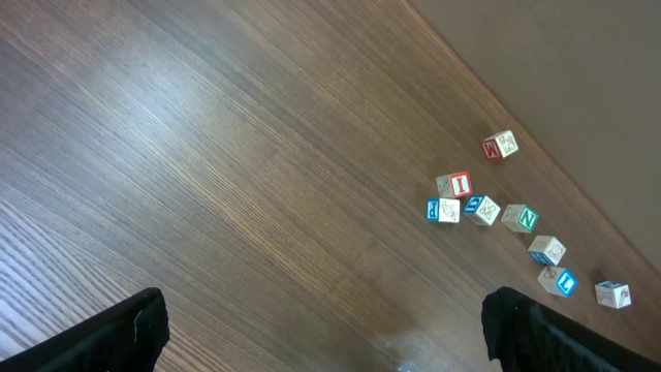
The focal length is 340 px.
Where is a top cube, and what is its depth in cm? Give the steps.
Location: (499, 145)
Edges: (494, 134), (505, 157)
Apparent size = sqrt((505 - 494)**2 + (157 - 134)**2) = 25 px
Actual size ~ 3.6 cm
Depth = focal length * actual size / apparent size = 340 * 3.6 / 25 = 49.0 cm
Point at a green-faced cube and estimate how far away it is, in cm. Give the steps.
Location: (520, 218)
Edges: (514, 230), (526, 206)
Apparent size = sqrt((526 - 514)**2 + (230 - 206)**2) = 27 px
Actual size ~ 3.9 cm
Depth = focal length * actual size / apparent size = 340 * 3.9 / 27 = 49.1 cm
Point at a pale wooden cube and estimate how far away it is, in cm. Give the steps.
Location: (614, 295)
Edges: (610, 281), (615, 308)
Apparent size = sqrt((615 - 610)**2 + (308 - 281)**2) = 27 px
Actual size ~ 4.0 cm
Depth = focal length * actual size / apparent size = 340 * 4.0 / 27 = 50.4 cm
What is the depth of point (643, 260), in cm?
55.9
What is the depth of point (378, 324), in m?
0.42
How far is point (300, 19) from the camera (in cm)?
43.0
